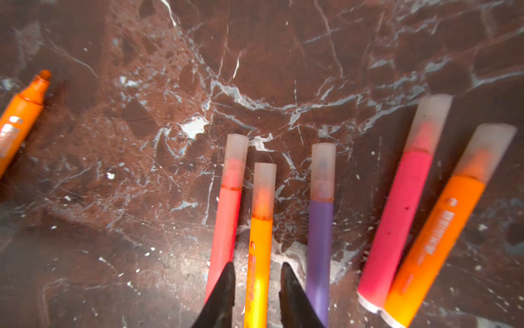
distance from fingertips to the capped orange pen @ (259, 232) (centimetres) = 3
